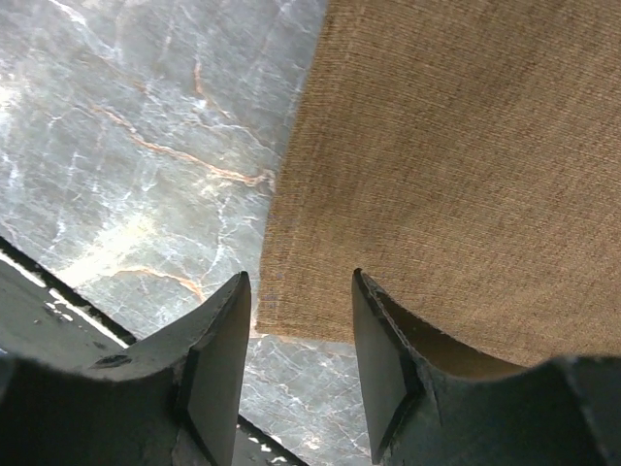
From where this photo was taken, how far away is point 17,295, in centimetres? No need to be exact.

~19 centimetres

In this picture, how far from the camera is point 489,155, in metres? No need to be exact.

~0.15 metres

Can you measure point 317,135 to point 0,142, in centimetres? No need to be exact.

~12 centimetres

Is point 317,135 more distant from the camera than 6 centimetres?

yes

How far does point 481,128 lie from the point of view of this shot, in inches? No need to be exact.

~6 inches

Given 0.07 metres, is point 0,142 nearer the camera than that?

no

